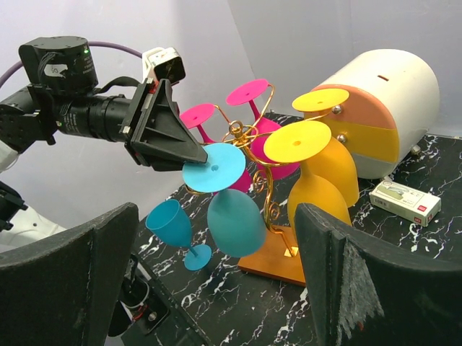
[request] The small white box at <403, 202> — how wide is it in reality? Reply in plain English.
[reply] Roughly 6.1 centimetres.
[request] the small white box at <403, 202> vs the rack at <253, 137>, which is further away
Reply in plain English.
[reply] The more distant is the small white box.
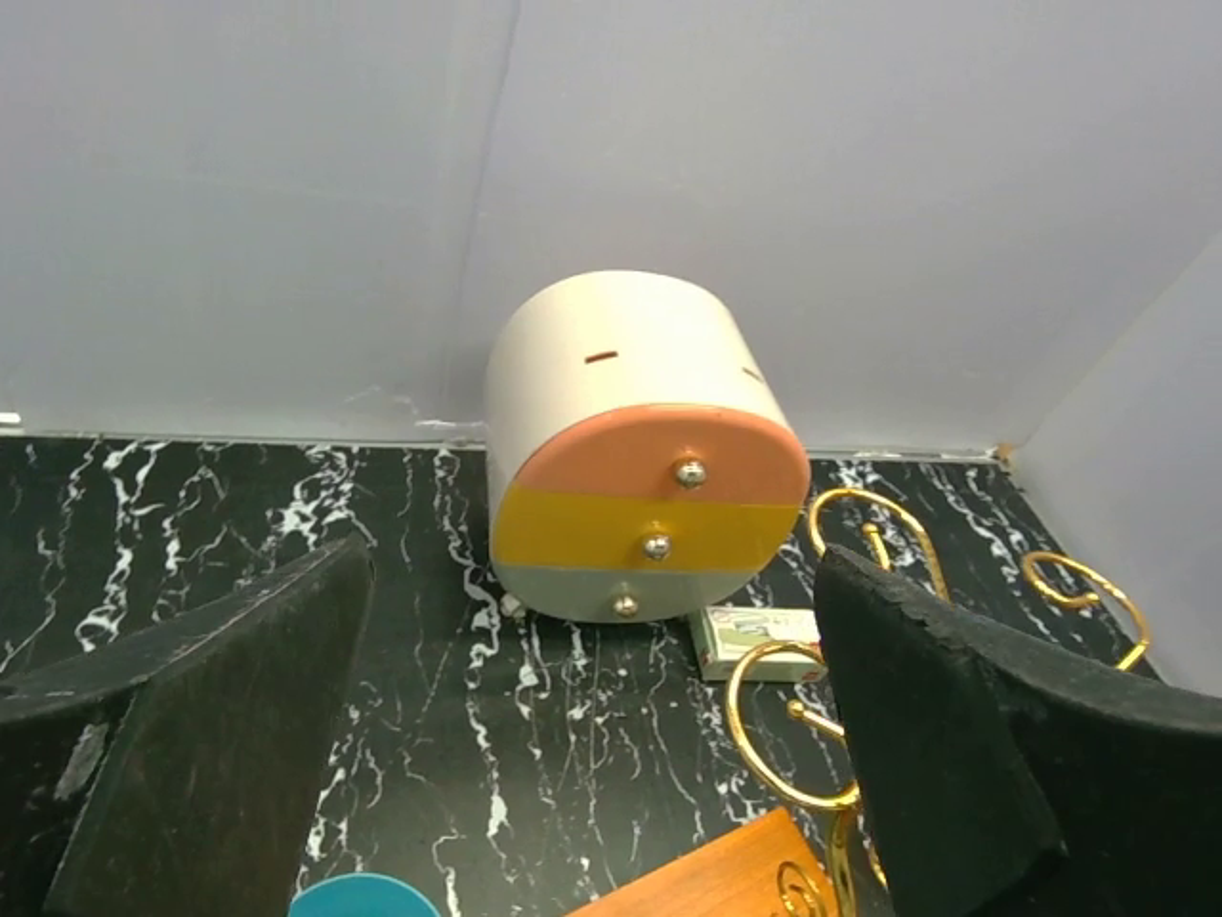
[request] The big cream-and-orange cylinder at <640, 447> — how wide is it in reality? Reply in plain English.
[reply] Roughly 21.8 centimetres.
